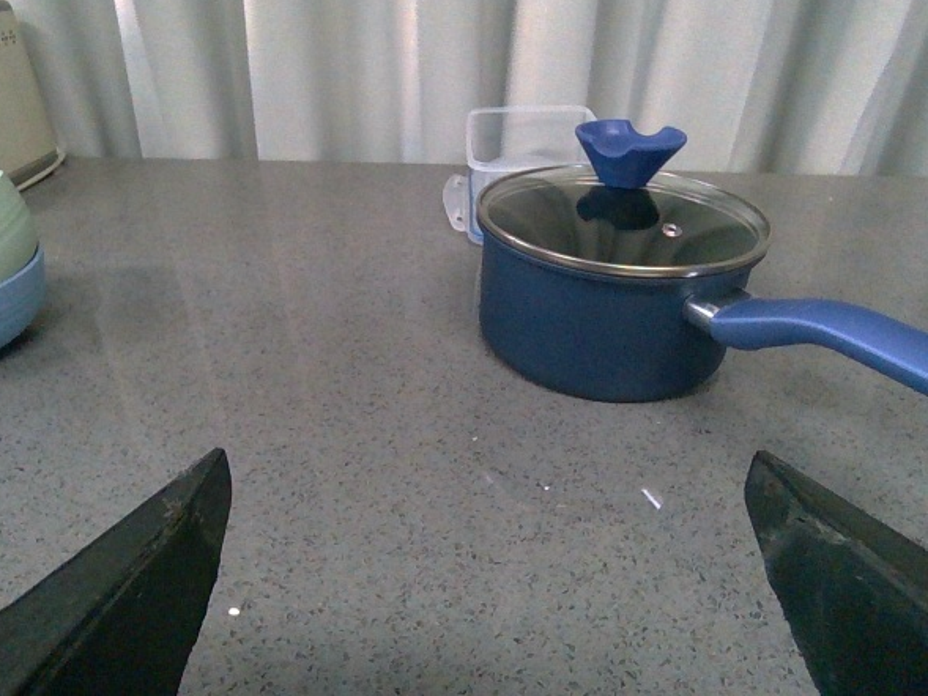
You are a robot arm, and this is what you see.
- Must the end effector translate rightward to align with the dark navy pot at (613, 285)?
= Yes
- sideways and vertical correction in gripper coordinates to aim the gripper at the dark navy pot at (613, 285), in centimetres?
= right: 8.8; down: 7.4
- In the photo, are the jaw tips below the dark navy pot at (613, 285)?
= Yes
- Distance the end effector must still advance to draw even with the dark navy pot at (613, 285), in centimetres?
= 21.4
